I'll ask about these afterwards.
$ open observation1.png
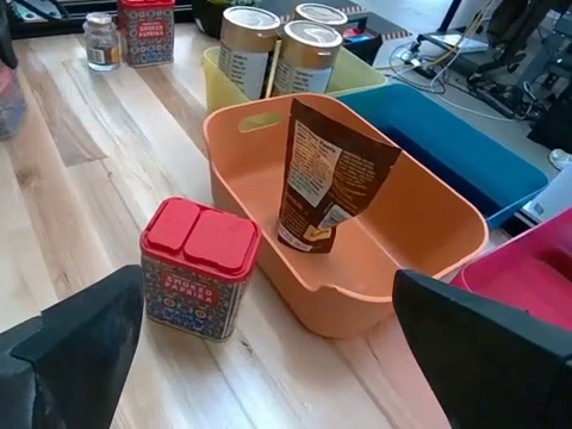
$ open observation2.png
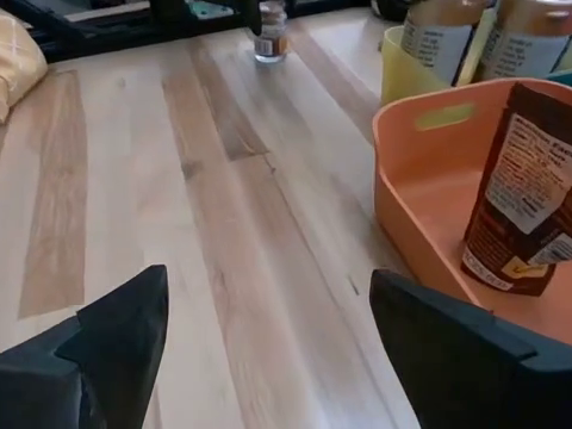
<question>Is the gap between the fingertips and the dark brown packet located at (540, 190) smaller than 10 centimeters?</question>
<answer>No</answer>
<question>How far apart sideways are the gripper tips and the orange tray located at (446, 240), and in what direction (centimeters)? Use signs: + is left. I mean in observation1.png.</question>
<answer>-15</answer>
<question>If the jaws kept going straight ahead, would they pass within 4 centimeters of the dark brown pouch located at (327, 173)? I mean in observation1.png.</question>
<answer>No</answer>
